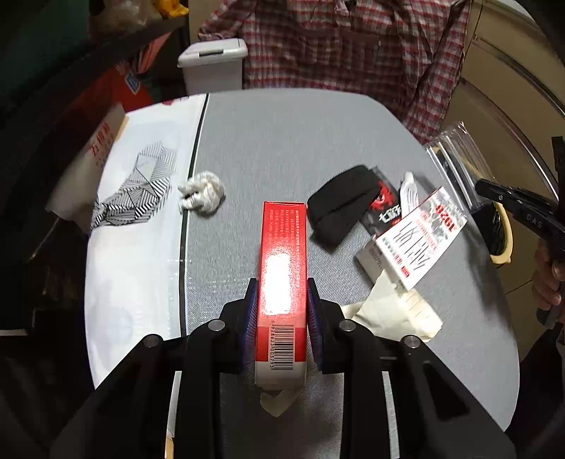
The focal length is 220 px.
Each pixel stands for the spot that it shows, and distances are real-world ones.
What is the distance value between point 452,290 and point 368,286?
107mm

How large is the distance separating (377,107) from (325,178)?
26.4 centimetres

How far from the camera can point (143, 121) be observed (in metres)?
0.246

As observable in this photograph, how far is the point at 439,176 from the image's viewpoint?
26.4cm

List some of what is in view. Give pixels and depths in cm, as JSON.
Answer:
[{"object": "grey table", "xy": [282, 141], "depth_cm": 25.4}, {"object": "crumpled white tissue", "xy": [202, 194], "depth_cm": 17.8}, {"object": "long red box", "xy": [282, 261], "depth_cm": 11.3}]

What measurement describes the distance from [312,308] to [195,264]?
111 millimetres

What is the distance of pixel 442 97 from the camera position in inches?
17.60

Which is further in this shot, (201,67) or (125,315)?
(201,67)

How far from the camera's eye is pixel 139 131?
0.773ft

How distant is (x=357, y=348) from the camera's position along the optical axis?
6.3 centimetres

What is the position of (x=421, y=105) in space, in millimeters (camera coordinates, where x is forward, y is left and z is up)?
(525, -461, 413)

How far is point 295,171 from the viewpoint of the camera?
228mm

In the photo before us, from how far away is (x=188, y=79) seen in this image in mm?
454

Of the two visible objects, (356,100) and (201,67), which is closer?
(356,100)

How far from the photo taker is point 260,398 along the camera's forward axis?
0.383 ft

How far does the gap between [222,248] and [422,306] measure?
16.8 cm

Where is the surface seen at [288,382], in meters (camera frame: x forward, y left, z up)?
(0.086, -0.003, -0.073)

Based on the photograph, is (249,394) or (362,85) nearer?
(249,394)
